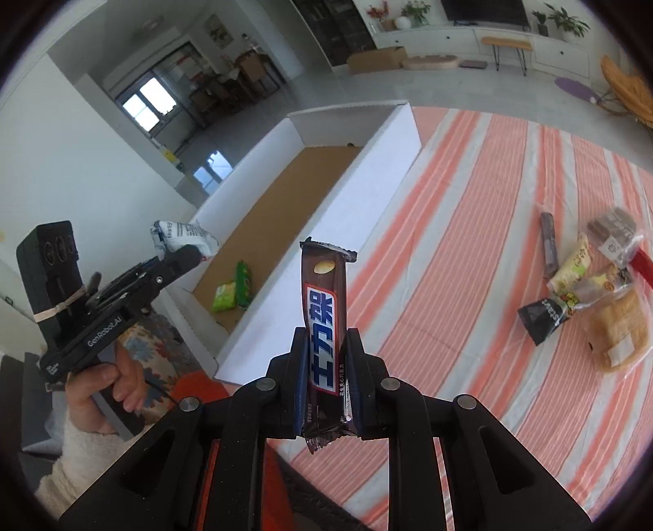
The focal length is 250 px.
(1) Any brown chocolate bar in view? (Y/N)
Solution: Y.
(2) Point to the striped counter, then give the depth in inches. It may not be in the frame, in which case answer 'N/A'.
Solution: 469,253, 11 inches
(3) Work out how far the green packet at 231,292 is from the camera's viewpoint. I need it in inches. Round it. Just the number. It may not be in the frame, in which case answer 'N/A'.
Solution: 16
